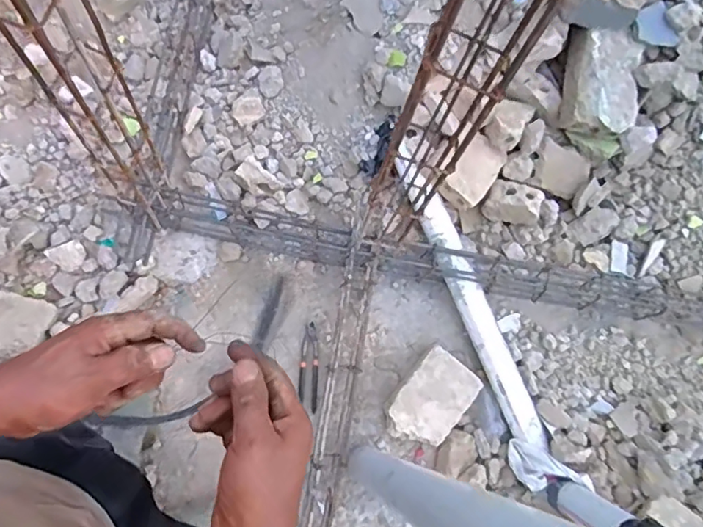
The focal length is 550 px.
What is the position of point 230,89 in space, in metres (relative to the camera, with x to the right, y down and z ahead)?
(-0.334, -0.480, 1.512)

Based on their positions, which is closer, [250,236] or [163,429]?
[163,429]

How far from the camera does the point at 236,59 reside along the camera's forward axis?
153.8cm

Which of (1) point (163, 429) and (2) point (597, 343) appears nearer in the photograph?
(1) point (163, 429)

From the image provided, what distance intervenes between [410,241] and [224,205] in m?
0.480

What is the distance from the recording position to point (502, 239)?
1.481m

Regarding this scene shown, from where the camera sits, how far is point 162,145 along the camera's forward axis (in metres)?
1.423

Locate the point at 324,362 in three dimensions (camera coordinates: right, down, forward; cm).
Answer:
(-6.6, 24.4, 134.6)

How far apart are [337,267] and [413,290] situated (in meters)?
0.211

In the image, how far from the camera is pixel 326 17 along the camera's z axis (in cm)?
144.8

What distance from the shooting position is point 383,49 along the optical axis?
138.7 centimetres

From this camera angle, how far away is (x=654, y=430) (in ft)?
4.290

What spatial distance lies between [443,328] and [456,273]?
0.568 ft

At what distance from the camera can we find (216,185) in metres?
1.410

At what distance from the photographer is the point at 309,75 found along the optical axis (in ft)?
4.790

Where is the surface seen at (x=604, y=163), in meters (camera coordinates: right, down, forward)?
(0.672, -0.266, 1.459)

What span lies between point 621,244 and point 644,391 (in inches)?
15.06

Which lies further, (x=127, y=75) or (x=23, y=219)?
(x=127, y=75)

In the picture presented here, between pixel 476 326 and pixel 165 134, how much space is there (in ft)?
3.083

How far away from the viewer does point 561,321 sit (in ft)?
4.736

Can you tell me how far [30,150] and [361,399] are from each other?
3.377 feet
